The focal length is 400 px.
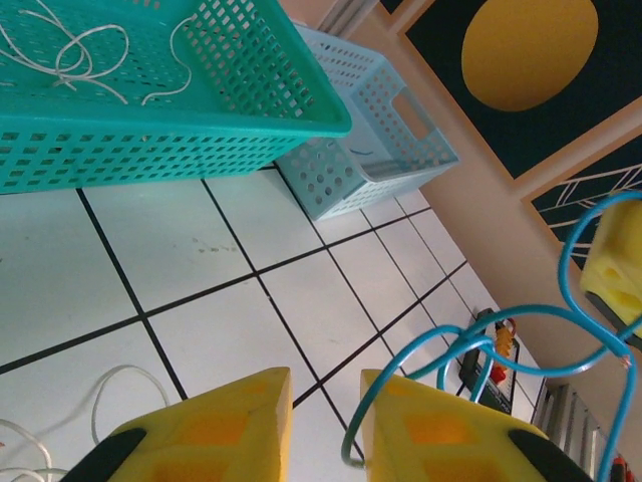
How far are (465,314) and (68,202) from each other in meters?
0.461

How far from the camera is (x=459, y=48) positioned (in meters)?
0.626

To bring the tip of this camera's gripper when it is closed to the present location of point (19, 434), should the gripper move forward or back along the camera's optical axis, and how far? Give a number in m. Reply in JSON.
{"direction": "forward", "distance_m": 0.087}

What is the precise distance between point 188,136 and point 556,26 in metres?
0.568

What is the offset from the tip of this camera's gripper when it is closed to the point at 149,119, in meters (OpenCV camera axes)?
(-0.082, -0.093, 0.094)

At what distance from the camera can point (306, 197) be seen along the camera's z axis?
15.84 inches

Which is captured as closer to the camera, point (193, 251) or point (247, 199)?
point (193, 251)

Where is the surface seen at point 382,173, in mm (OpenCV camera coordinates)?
(92, -101, 573)

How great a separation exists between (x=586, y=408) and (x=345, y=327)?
505mm

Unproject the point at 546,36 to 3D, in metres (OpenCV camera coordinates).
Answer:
(0.323, -0.293, 0.558)

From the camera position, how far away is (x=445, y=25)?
2.076 ft

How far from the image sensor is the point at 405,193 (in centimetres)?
59.2

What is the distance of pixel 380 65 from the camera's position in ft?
1.975

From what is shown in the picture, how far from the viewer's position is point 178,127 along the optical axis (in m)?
0.200

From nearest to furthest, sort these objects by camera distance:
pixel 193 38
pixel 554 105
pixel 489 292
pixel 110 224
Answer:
pixel 110 224
pixel 193 38
pixel 554 105
pixel 489 292

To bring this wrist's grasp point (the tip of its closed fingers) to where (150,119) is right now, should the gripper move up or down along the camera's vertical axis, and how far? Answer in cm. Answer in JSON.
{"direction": "up", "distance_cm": 9.3}

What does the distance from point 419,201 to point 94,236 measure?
47.6 cm

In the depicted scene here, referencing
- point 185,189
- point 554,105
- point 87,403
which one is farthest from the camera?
point 554,105

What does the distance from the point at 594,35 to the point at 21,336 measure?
697 millimetres

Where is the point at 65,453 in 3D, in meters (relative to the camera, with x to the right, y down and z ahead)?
(-0.121, 0.100, 0.188)

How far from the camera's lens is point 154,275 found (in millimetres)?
265

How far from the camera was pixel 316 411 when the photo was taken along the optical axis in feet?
0.958

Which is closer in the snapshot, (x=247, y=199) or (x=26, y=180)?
(x=26, y=180)

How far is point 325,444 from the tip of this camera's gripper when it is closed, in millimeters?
218

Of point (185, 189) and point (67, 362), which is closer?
point (67, 362)

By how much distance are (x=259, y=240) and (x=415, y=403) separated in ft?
0.927

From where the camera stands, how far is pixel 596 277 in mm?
111
